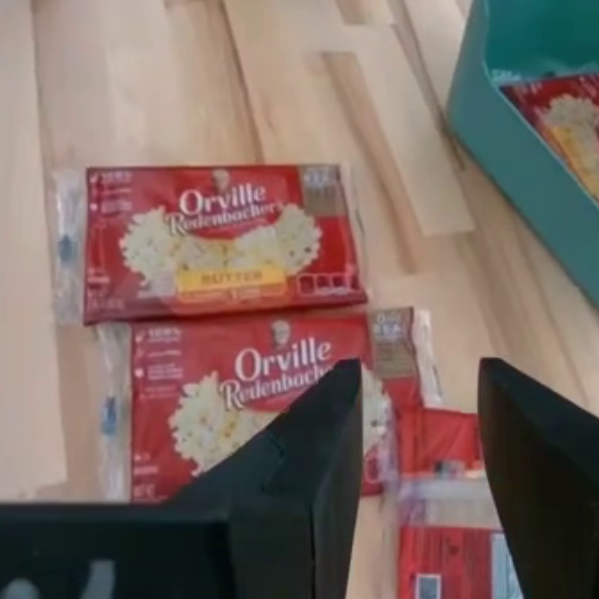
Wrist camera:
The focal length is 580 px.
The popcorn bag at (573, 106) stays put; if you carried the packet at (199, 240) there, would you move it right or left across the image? right
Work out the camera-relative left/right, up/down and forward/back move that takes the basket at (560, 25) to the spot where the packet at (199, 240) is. left 0.254 m, then down 0.179 m, then back 0.115 m
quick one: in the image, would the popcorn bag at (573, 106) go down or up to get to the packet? down
